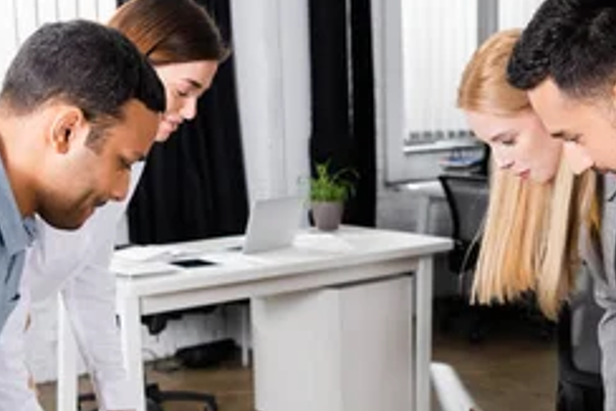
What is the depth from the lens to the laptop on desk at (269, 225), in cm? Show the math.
Edges: (246, 225), (300, 225)
Physical span across the line of sight ~ 20.9 cm
Span in the image = 300 - 246 = 54 px
Focal length ~ 1130 px
Depth = focal length * physical span / span in the image = 1130 * 20.9 / 54 = 437.4 cm
